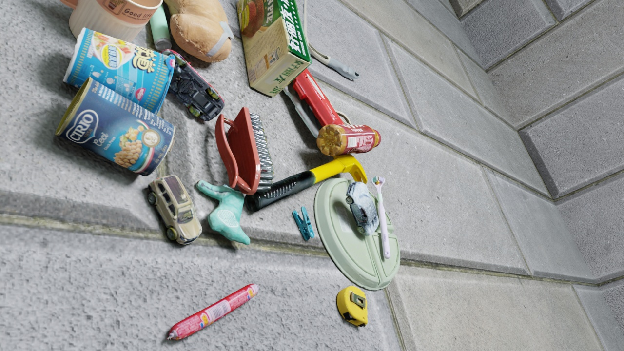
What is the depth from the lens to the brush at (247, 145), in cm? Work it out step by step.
Opposite edges: (241, 108), (264, 191)
True size parallel to the image plane ≈ 12.9 cm
Size in the image = √((264 − 241)² + (191 − 108)²) = 86 px
Focal length ≈ 450 px
Distance = focal length × true size ÷ size in the image = 450 × 12.9 ÷ 86 = 67.5 cm
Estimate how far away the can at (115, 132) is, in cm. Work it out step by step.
Opposite edges: (69, 105), (164, 158)
True size parallel to the image plane ≈ 12.9 cm
Size in the image = √((164 − 69)² + (158 − 105)²) = 109 px
Distance = focal length × true size ÷ size in the image = 450 × 12.9 ÷ 109 = 53.3 cm
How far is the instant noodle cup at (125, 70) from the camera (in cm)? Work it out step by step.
Opposite edges: (73, 53), (169, 86)
True size parallel to the image plane ≈ 12.9 cm
Size in the image = √((169 − 73)² + (86 − 53)²) = 102 px
Distance = focal length × true size ÷ size in the image = 450 × 12.9 ÷ 102 = 56.9 cm
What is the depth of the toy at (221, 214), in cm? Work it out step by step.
Opposite edges: (198, 181), (249, 244)
True size parallel to the image plane ≈ 11.3 cm
Size in the image = √((249 − 198)² + (244 − 181)²) = 81 px
Distance = focal length × true size ÷ size in the image = 450 × 11.3 ÷ 81 = 62.8 cm
